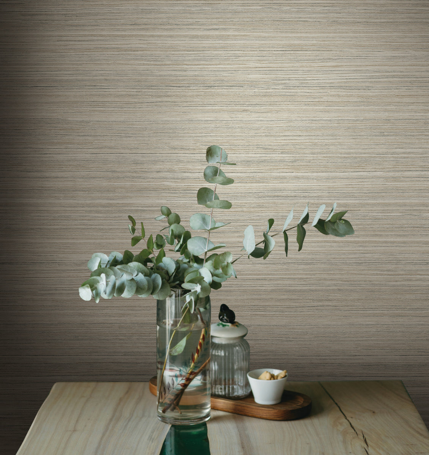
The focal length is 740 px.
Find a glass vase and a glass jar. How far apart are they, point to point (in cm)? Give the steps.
Glass vase: at (183, 360), depth ≈ 134.7 cm
Glass jar: at (230, 360), depth ≈ 143.1 cm
Gap across the image ≈ 8.8 cm
Depth gap = 143.1 - 134.7 = 8.4 cm
Distance = √(gap across the image² + depth gap²) = √(8.8² + 8.4²) = 12.2 cm
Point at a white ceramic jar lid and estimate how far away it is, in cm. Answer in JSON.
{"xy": [228, 330], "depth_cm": 142.5}
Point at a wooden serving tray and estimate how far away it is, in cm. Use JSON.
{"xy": [257, 410], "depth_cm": 137.0}
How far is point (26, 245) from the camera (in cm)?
174.5
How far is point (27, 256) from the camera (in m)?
1.747
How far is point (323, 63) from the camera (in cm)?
174.4
